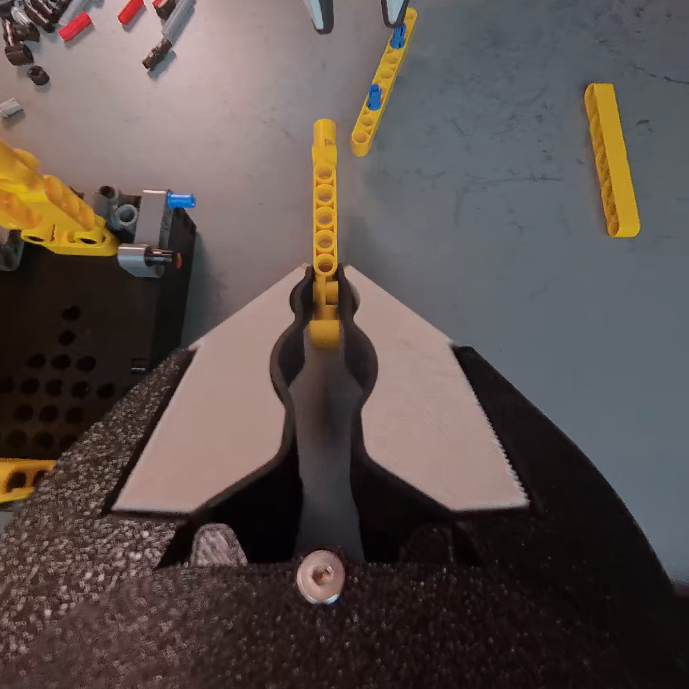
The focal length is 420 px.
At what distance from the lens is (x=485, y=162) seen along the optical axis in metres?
0.17

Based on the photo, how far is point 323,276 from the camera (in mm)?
129

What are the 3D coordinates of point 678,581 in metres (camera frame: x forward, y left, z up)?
(0.149, -0.110, -0.077)

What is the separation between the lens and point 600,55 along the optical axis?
0.18m

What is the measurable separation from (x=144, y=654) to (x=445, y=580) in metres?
0.04

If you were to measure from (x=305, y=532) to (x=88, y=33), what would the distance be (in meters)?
0.24

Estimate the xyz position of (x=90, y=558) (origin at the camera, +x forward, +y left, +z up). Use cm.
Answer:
(5.9, 3.5, -2.9)

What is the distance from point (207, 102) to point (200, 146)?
22mm

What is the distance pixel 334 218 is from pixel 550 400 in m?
0.10

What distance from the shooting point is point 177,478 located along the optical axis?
0.227 feet

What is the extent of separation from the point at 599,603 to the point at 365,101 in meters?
0.17

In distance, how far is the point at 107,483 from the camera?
0.223 ft

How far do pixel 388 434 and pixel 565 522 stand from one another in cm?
3.0

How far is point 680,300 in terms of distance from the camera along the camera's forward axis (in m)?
0.17

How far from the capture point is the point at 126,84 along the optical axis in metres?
0.18

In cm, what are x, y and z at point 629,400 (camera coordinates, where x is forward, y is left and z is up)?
(15.9, -10.4, -1.9)

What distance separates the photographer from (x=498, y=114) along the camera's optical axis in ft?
0.59

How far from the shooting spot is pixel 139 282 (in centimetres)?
13.7
